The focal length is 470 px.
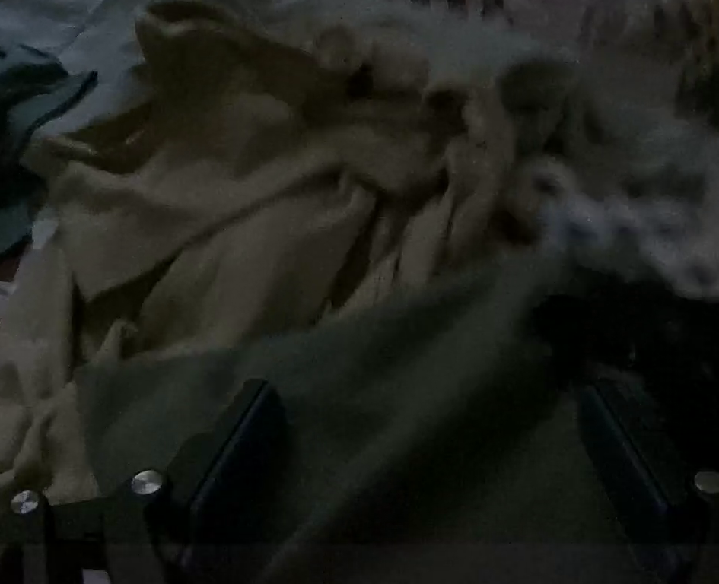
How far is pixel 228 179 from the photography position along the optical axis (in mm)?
212

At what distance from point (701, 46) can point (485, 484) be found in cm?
72.2

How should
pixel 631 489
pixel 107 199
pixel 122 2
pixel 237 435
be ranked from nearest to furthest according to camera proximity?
pixel 631 489, pixel 237 435, pixel 107 199, pixel 122 2

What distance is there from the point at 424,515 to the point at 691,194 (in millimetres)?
391

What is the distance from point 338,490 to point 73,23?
461mm

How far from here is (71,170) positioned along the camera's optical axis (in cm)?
20.4

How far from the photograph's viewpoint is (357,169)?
0.238 metres

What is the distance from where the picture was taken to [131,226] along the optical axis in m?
0.189

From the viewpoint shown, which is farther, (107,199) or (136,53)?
(136,53)

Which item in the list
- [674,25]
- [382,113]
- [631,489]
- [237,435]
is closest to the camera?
[631,489]

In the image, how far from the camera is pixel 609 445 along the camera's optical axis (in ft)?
0.293

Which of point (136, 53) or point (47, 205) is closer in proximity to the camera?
point (47, 205)

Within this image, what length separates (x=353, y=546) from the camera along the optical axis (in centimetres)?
10.6

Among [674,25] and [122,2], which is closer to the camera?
[122,2]

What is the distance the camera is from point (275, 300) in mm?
178

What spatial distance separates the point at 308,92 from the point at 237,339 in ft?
0.504

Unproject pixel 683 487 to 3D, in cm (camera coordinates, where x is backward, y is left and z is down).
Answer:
(-6.4, -5.6, 3.7)

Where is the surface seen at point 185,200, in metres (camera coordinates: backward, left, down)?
(-0.197, 0.078, -0.039)

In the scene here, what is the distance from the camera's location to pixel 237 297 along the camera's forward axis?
0.574ft

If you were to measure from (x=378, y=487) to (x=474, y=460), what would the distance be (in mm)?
29

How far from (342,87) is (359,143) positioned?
44 millimetres

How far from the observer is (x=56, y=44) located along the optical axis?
1.029ft

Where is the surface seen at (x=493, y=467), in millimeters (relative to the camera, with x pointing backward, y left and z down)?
(-121, -36, 50)
